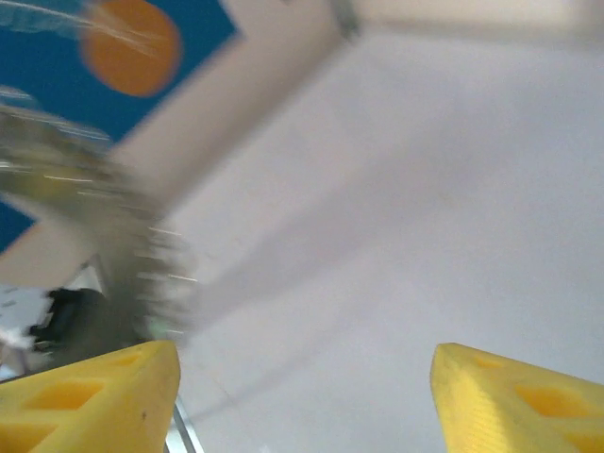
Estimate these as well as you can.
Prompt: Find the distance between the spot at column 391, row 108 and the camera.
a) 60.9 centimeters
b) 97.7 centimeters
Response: a

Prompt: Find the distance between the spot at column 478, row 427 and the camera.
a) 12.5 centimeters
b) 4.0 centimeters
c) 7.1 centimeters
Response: c

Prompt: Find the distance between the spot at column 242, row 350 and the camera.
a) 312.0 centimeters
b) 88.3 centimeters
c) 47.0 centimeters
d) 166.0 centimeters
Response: c

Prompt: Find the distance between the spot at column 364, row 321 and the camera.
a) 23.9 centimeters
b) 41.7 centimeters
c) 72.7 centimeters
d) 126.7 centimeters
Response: b

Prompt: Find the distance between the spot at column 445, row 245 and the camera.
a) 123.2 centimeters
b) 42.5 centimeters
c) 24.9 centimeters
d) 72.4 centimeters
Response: b

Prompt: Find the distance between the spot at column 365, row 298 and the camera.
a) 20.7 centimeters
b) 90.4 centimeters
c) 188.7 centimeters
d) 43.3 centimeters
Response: d

